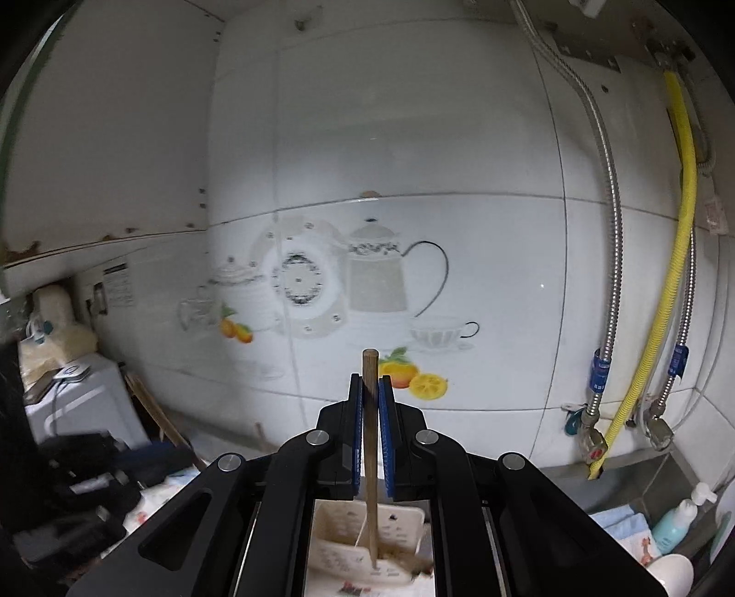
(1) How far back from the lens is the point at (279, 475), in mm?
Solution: 61 millimeters.
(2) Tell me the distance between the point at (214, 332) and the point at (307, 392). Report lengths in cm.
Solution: 17.4 centimeters.
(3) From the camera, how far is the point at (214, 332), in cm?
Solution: 39.2 centimeters.
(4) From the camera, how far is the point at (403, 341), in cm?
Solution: 31.6 centimeters.
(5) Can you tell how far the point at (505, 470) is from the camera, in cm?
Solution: 6.3 centimeters.
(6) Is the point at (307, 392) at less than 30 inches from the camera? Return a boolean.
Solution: True
